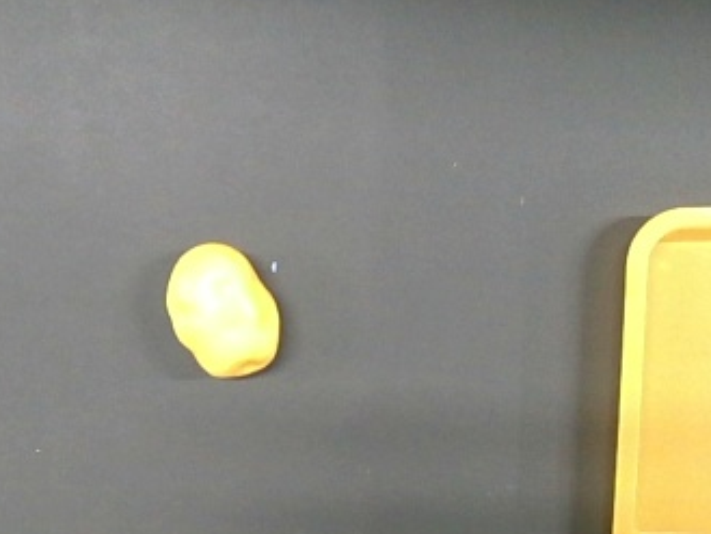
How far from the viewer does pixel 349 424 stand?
60.8cm

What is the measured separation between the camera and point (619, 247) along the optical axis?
620 mm

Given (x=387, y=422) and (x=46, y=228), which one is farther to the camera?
(x=387, y=422)

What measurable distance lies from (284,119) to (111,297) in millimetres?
174

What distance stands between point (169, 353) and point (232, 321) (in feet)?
0.25

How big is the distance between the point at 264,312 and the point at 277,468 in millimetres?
128

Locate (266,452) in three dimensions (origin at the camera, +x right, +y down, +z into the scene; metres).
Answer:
(-0.065, 0.136, 0.603)

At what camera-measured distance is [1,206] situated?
0.57 m

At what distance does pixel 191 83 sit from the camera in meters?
0.58

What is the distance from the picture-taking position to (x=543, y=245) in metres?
0.61

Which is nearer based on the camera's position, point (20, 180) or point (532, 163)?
point (20, 180)

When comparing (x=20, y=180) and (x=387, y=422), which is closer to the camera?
(x=20, y=180)

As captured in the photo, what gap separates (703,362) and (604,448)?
0.09 metres

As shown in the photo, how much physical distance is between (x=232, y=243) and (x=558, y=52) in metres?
0.26

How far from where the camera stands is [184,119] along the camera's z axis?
22.85 inches

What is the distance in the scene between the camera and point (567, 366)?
622mm

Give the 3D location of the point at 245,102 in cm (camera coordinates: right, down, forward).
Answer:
(-7.7, -11.3, 58.4)

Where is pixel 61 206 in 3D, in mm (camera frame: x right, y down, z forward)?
(-207, -43, 574)

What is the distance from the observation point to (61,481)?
1.924 ft

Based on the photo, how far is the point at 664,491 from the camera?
2.070ft

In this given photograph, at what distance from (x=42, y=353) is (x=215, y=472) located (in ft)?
0.50
